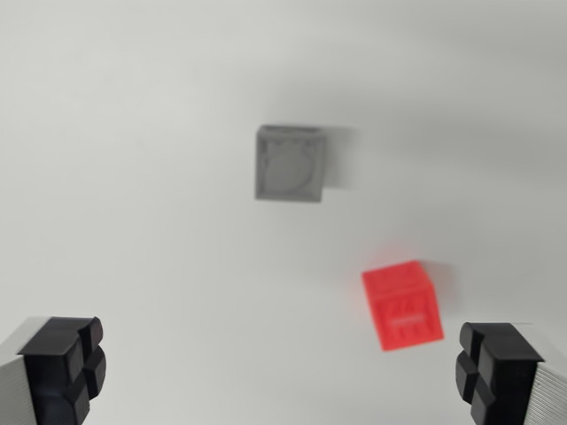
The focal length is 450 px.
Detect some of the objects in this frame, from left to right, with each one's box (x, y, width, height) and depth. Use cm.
1. gray cube: [256, 126, 70, 76], 34.9 cm
2. red cube: [362, 261, 81, 90], 38.1 cm

